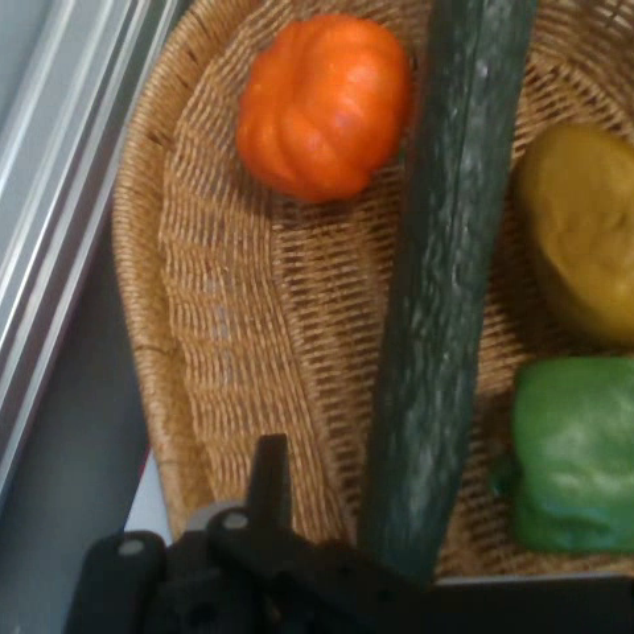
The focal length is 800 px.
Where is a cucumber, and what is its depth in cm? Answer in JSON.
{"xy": [477, 49], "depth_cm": 25.8}
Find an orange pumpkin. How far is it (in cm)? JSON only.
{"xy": [328, 93], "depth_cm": 30.9}
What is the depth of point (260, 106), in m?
0.324
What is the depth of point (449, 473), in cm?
24.0
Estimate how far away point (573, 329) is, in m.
0.289
